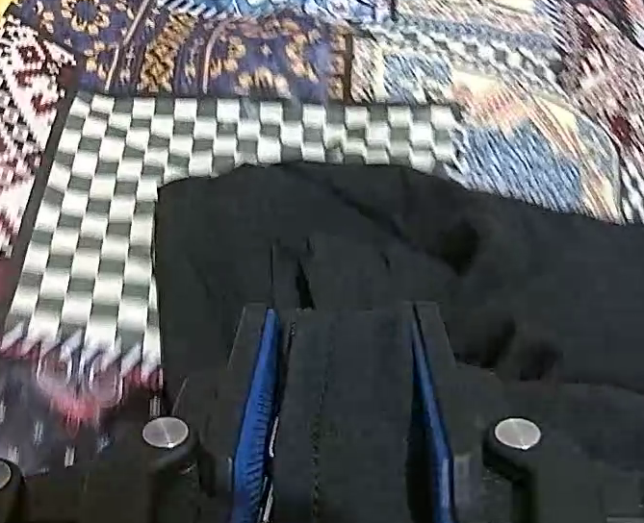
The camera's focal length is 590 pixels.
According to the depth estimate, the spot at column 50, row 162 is 323 mm from the camera.
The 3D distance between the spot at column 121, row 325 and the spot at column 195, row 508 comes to 223 mm.
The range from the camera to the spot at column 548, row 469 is 73 mm.
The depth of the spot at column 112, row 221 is 321 mm.
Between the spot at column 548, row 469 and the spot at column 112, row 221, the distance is 294 mm.
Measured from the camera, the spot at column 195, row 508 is 74 mm away.
